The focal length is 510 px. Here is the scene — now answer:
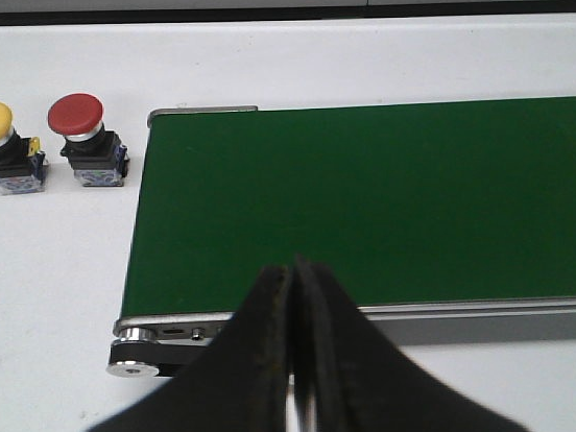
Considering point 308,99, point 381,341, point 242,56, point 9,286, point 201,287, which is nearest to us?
point 381,341

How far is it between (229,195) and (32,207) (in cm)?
18.1

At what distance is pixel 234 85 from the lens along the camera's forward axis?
1.552ft

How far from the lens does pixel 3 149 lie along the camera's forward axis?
1.218ft

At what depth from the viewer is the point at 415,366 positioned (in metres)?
0.075

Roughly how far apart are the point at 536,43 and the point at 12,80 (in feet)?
1.664

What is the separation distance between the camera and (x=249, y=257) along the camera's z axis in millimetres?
307

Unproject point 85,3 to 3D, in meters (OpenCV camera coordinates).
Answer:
(-0.206, -0.216, 0.511)

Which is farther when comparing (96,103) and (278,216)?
(96,103)

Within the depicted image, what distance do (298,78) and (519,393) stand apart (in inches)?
12.25

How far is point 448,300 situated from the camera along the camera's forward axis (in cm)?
29.0

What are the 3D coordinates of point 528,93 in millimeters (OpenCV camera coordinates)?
(218, -111, 461)

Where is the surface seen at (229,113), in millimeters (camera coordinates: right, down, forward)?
(-43, -74, 364)

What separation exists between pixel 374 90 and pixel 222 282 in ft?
0.844

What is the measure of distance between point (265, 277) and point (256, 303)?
12mm

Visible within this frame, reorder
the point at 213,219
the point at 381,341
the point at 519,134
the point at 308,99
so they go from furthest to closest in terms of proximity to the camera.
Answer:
the point at 308,99 → the point at 519,134 → the point at 213,219 → the point at 381,341

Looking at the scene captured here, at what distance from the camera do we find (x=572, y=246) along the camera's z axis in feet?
1.001

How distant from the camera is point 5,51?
501mm

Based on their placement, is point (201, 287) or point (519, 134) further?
point (519, 134)

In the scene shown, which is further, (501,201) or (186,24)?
(186,24)

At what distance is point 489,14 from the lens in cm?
52.0

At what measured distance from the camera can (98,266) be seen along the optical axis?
14.98 inches
